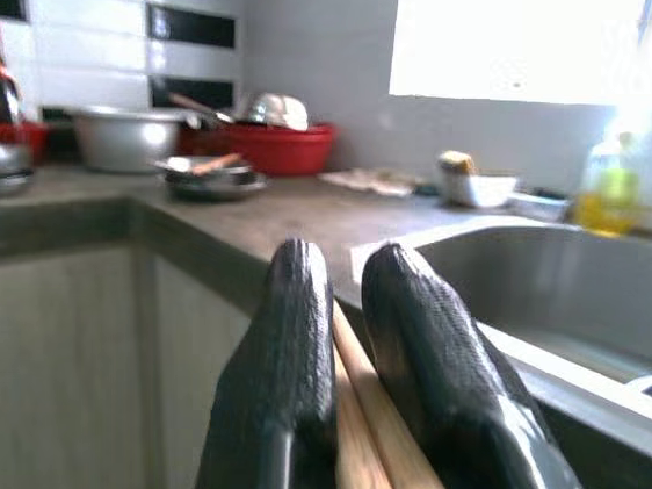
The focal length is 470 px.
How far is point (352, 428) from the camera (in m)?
0.070
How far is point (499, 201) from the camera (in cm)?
77.9
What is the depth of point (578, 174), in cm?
75.6
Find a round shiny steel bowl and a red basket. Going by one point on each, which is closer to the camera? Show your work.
Round shiny steel bowl: pixel (8, 163), depth ≈ 71.1 cm
Red basket: pixel (279, 151), depth ≈ 98.3 cm
Compare the depths: 71.1 < 98.3
Closer to the camera: round shiny steel bowl
